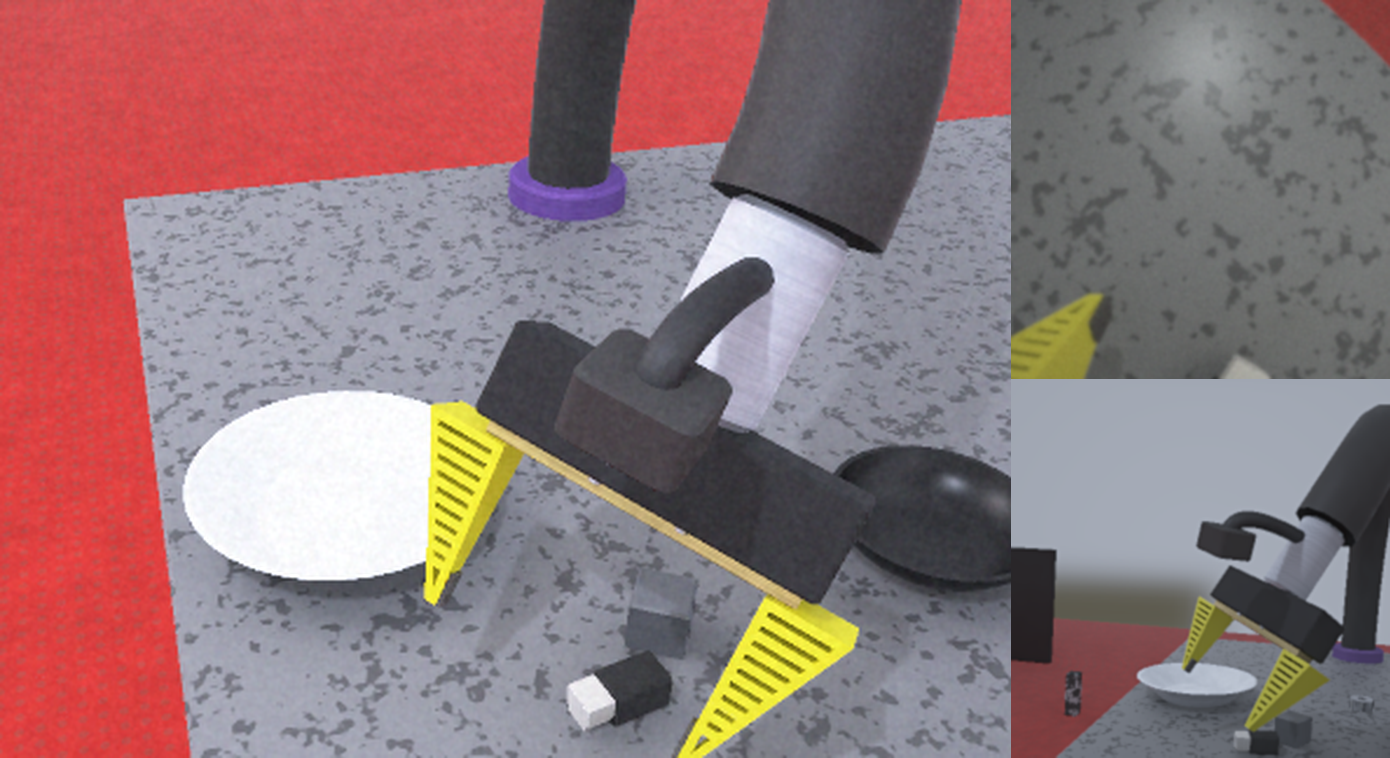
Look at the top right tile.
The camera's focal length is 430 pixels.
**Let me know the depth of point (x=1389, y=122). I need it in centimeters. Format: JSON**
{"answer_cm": 18.7}

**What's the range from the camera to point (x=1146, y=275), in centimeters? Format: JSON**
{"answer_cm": 17.3}

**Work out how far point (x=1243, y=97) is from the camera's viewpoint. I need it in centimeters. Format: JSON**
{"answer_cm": 18.5}

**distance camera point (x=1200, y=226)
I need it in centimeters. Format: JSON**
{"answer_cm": 17.7}

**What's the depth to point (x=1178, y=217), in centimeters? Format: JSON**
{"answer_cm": 17.7}

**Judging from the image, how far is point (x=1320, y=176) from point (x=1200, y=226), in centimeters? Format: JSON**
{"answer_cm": 5.6}

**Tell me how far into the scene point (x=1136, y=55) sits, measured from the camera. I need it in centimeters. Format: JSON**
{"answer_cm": 18.6}

